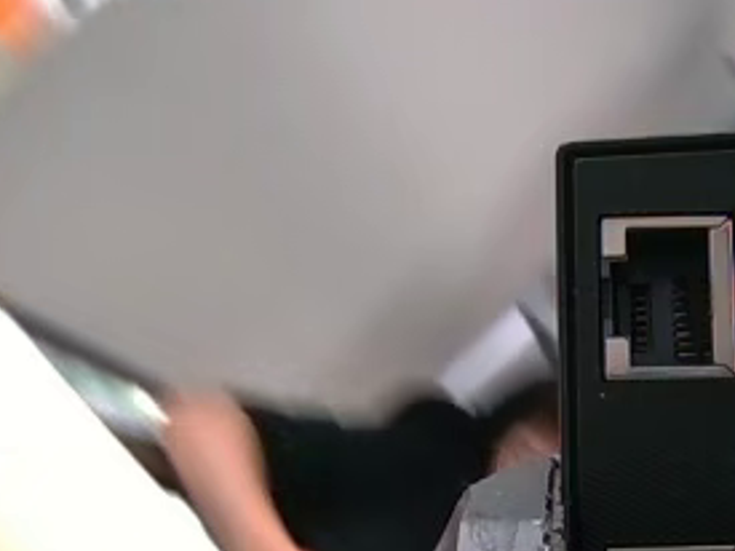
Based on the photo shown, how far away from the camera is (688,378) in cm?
8.3

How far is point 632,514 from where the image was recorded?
81 millimetres

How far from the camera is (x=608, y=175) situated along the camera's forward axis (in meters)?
0.090

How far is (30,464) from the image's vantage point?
0.602m

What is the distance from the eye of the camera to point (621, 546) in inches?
3.16

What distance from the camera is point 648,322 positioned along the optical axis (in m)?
0.086
